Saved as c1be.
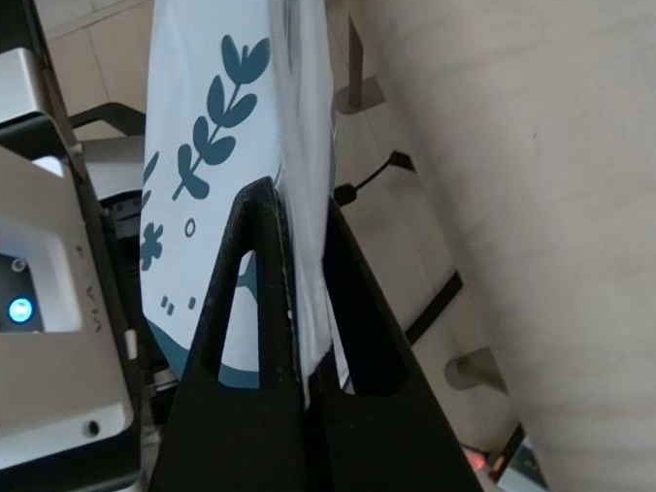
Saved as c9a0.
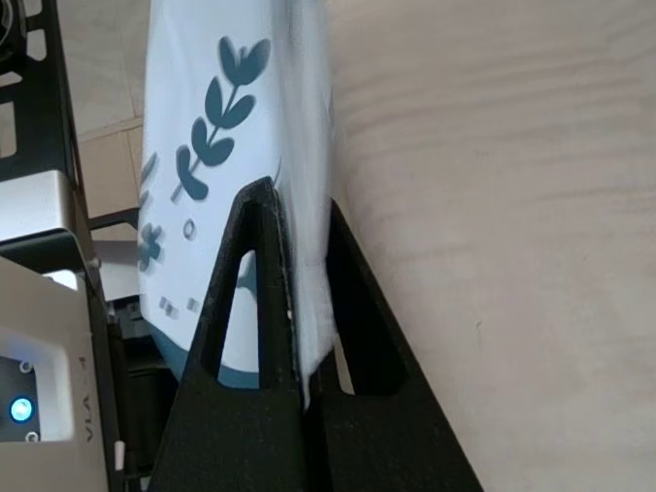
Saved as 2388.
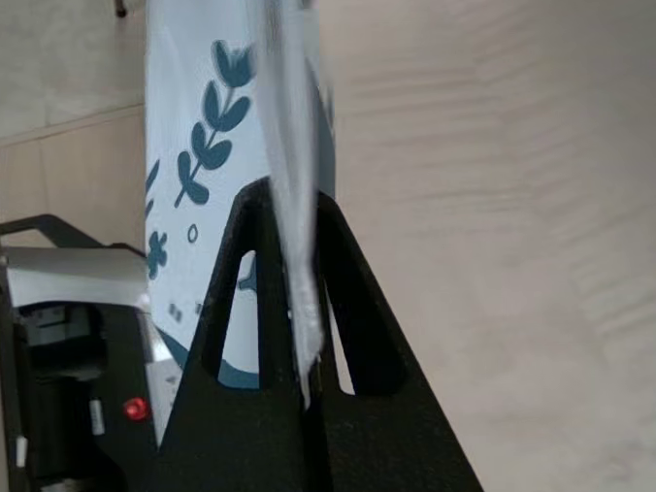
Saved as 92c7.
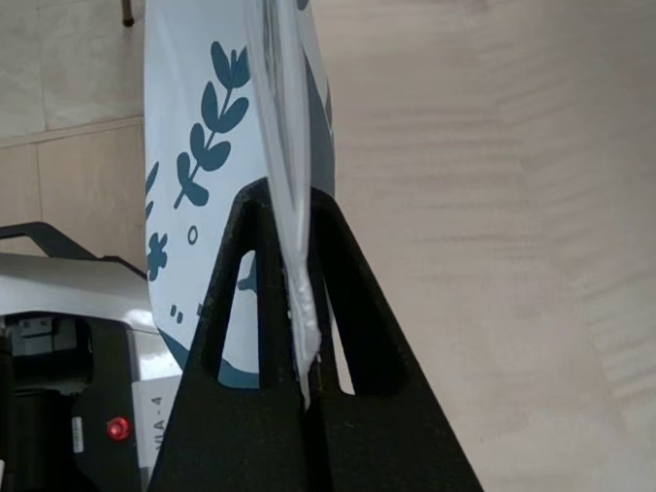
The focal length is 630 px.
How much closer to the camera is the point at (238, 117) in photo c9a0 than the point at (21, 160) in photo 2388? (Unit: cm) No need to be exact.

100cm

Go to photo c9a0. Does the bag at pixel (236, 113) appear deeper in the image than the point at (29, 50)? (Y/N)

N

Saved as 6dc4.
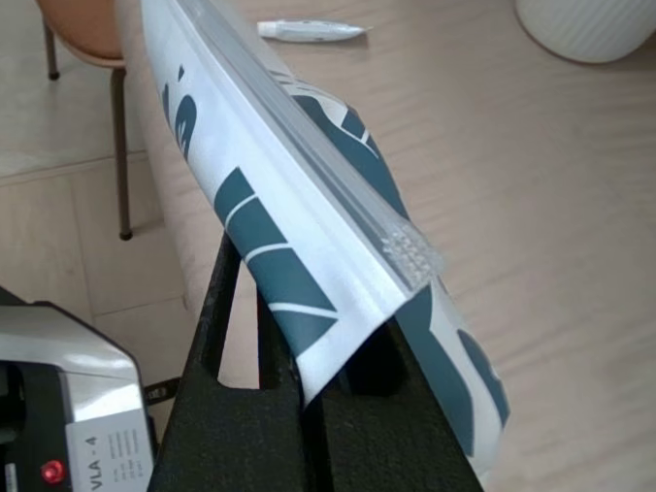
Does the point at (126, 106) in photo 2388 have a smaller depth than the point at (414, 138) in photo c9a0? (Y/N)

N

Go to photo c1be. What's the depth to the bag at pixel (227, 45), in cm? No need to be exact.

Approx. 15cm

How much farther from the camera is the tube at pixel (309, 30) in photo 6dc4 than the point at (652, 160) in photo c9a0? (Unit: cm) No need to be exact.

11cm

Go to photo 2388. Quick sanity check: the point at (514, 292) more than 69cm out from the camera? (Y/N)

N

